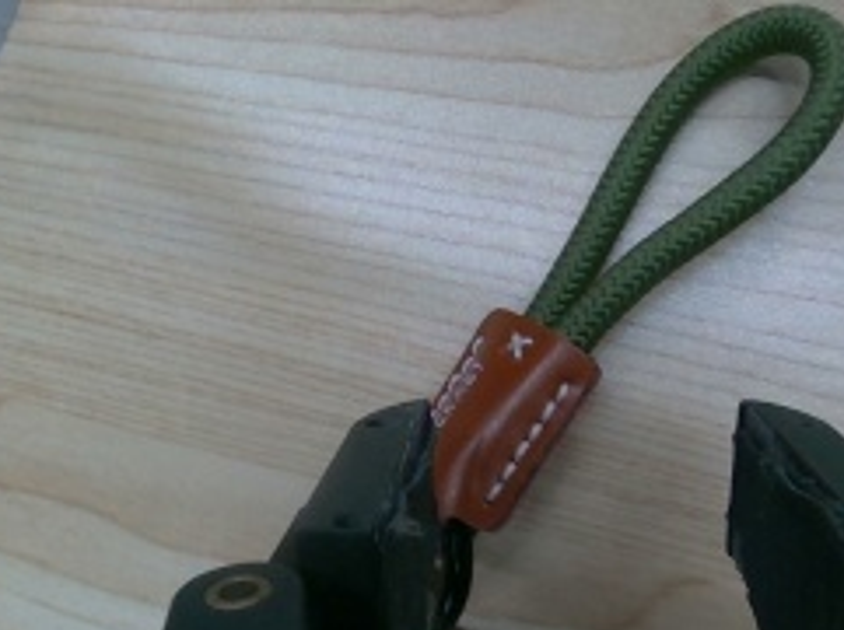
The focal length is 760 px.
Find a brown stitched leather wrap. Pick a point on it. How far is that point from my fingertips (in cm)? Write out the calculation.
Where the fingertips would meet: pixel (583, 463), depth ≈ 11.2 cm
Brown stitched leather wrap: pixel (523, 379), depth ≈ 11.9 cm
Ahead = object depth - fingertip depth = 11.9 - 11.2 = 0.7 cm
Right of the fingertips ≈ -0.9 cm
Down from the fingertips ≈ -1.3 cm
Distance = sqrt(ahead^2 + right^2 + down^2) = sqrt(0.7^2 + (-0.9)^2 + (-1.3)^2) = 1.7 cm
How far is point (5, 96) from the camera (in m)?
0.145
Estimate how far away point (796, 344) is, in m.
0.129
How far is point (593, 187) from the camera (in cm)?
13.3
